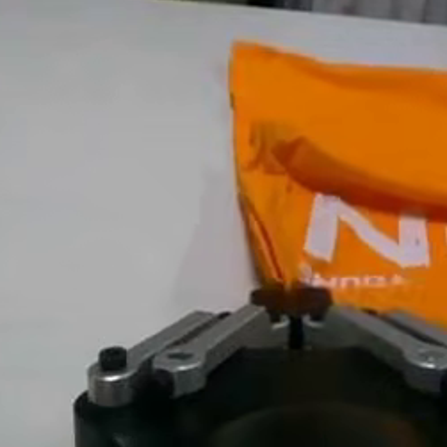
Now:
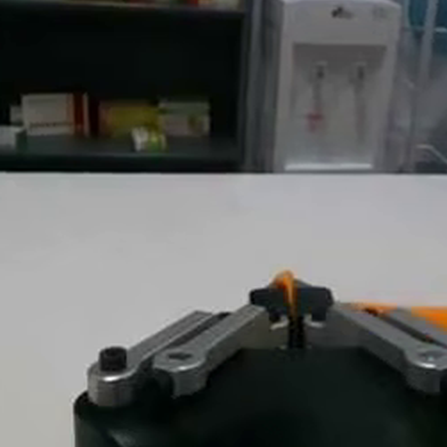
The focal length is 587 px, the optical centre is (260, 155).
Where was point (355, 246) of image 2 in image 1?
[364, 62]
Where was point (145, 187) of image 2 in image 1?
[185, 11]
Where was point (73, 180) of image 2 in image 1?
[123, 1]
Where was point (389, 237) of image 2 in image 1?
[396, 61]
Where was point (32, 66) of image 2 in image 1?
out of view
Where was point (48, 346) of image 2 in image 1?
[104, 90]
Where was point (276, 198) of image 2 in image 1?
[301, 28]
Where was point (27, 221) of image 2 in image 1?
[84, 21]
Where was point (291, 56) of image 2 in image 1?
out of view
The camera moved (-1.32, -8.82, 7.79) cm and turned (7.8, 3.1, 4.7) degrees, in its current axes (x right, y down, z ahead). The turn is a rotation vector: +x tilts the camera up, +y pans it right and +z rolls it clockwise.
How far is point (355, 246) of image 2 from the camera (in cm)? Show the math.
Same point in image 1: (364, 62)
Lens distortion: small
Without the rotation = (364, 62) rotated by (-7.8, -3.1, -4.7) degrees = (326, 136)
Parallax in y = 136 - 246 = -110 px
Pixels from centre = 136 - 155 = -19 px
Depth = (focal length × move down - pixels from centre × move ahead) / parallax = (587 × (-8.82) - (-19) × 7.79) / (-110) = (-5177.34 - (-148.01)) / (-110) = -5029.33 / (-110) = 45.7 cm
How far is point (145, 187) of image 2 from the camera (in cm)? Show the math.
Same point in image 1: (185, 11)
Lens distortion: small
Without the rotation = (185, 11) rotated by (-7.8, -3.1, -4.7) degrees = (146, 100)
Parallax in y = 100 - 187 = -87 px
Pixels from centre = 100 - 155 = -55 px
Depth = (focal length × move down - pixels from centre × move ahead) / parallax = (587 × (-8.82) - (-55) × 7.79) / (-87) = (-5177.34 - (-428.45)) / (-87) = -4748.89 / (-87) = 54.6 cm
